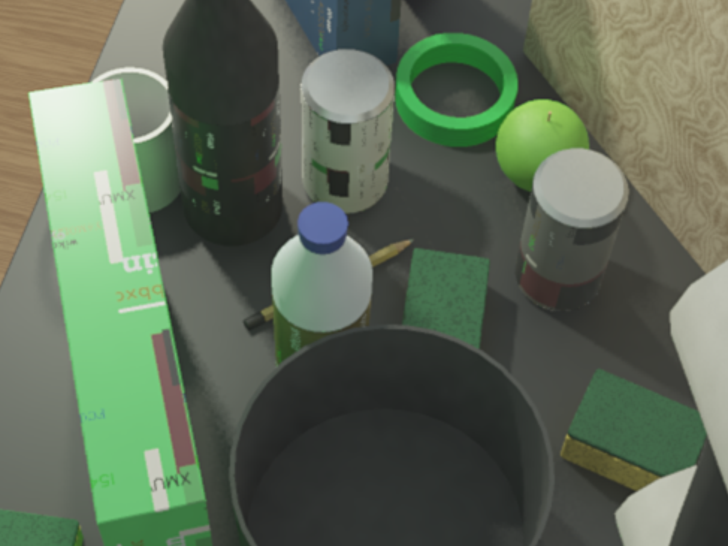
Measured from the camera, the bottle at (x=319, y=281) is 94.4 centimetres away.
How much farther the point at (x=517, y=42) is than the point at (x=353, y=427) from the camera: 19.4 centimetres.
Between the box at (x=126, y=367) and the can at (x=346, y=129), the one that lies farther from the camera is the can.
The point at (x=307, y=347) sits 96.8 centimetres from the camera.
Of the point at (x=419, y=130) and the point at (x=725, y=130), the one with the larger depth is the point at (x=419, y=130).
